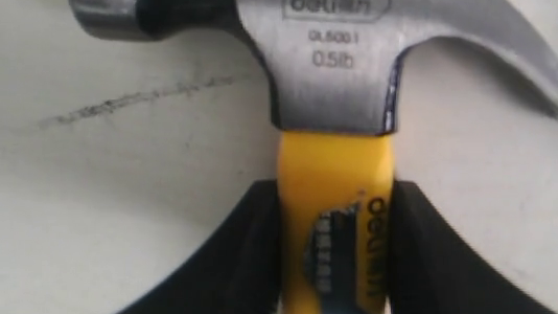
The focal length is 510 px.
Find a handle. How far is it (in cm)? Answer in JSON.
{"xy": [335, 178], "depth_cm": 9.7}
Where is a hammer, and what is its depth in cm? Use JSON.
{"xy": [328, 12], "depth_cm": 8.8}
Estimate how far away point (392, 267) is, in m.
0.106
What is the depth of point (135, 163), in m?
0.122
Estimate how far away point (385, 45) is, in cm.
8.9
